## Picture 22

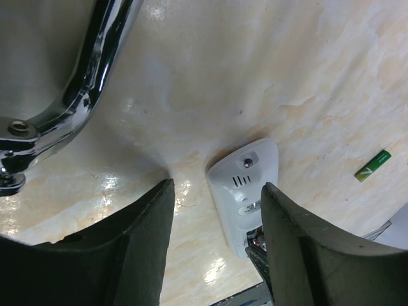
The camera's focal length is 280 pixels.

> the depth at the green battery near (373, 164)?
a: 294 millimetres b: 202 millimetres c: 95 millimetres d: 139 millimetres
a: 294 millimetres
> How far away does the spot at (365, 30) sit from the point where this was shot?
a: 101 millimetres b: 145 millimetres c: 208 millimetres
b: 145 millimetres
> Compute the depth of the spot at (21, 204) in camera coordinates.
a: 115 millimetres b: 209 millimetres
a: 115 millimetres
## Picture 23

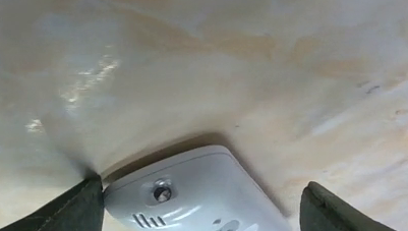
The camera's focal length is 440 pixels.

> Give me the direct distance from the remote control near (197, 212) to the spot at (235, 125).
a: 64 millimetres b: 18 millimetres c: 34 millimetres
c: 34 millimetres
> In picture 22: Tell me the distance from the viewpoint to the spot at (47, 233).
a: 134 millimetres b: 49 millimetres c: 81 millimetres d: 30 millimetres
a: 134 millimetres
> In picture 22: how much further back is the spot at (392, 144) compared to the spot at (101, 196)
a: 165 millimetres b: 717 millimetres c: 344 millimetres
a: 165 millimetres
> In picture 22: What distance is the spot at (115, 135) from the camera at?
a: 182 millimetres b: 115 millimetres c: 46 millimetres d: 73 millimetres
b: 115 millimetres
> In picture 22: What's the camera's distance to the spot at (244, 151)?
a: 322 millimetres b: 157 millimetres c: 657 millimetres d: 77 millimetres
b: 157 millimetres
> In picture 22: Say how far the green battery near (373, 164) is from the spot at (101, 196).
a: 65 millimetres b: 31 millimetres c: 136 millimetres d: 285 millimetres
d: 285 millimetres
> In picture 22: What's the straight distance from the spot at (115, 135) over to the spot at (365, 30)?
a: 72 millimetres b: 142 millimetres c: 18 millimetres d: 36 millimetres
b: 142 millimetres
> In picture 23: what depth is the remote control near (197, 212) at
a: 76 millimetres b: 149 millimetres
b: 149 millimetres
